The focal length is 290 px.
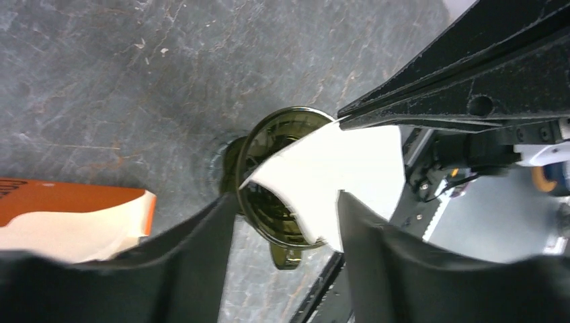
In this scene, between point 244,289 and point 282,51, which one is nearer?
point 244,289

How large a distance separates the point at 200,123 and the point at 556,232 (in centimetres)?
94.5

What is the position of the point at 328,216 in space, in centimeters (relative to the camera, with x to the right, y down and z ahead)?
(2.6, 3.6, 19.2)

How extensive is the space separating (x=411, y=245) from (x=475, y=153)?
0.46 m

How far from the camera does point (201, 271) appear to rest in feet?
0.29

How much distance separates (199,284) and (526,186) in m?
0.86

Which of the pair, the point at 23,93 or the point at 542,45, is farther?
the point at 23,93

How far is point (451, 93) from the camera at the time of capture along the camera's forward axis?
0.11 metres

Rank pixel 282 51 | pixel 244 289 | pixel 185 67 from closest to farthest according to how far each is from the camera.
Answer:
pixel 185 67 < pixel 244 289 < pixel 282 51

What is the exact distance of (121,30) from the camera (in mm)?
313

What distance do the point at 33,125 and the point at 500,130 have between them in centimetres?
37.7

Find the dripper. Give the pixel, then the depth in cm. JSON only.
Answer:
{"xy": [263, 138], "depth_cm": 20.7}

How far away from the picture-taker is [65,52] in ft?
0.95

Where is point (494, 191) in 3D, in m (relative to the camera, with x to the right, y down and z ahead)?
(0.453, 0.065, 0.637)

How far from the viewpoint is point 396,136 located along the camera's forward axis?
0.19 metres

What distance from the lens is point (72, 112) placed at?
0.29m

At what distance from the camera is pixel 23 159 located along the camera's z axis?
27.1 centimetres

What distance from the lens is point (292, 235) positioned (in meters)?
0.21
